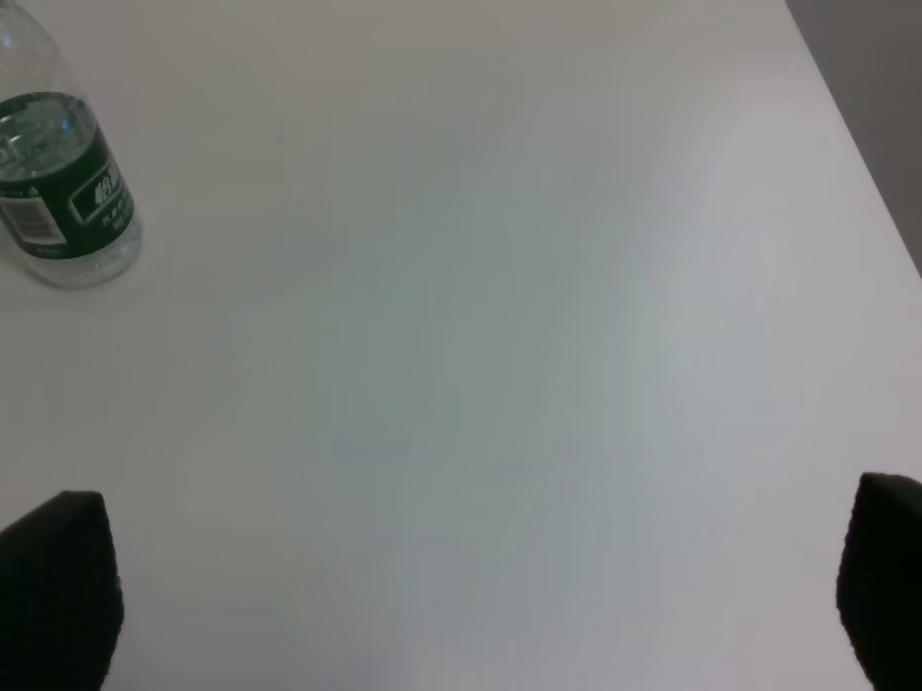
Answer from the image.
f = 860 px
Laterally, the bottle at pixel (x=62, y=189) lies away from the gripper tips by 17.5 centimetres to the left.
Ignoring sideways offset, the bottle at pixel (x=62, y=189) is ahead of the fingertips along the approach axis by 27.9 centimetres.
